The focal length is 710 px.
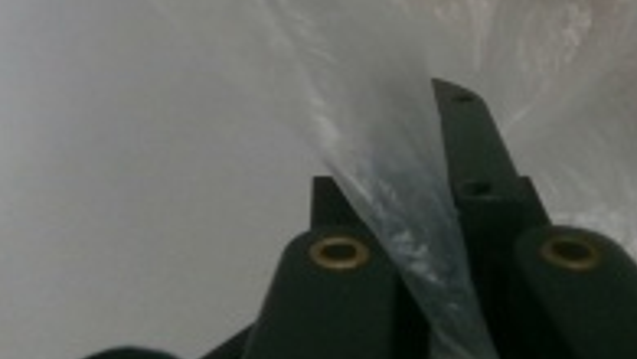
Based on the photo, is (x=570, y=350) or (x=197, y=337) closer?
(x=570, y=350)

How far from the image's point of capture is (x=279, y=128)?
0.204 metres

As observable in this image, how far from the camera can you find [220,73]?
0.688 feet

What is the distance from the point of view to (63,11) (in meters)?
0.214

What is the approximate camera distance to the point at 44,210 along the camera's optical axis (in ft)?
0.607

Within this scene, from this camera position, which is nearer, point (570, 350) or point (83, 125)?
point (570, 350)

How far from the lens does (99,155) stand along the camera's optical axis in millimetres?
194

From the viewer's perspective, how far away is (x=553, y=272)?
0.226 ft

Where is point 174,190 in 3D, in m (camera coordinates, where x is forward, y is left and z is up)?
(0.192, 0.038, -0.003)

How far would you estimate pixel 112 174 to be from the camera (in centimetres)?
19.2

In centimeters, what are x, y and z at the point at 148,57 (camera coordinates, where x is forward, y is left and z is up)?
(20.9, 5.0, 3.7)

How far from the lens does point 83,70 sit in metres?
0.205

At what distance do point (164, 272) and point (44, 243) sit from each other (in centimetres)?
3.1

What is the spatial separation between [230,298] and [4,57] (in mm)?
97

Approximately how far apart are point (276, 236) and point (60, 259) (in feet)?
0.176

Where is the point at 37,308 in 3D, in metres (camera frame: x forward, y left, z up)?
(0.175, 0.067, -0.030)

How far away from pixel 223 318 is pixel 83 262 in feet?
0.123

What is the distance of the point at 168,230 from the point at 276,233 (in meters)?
0.028

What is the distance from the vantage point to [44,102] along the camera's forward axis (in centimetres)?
19.9

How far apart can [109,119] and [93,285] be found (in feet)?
0.155
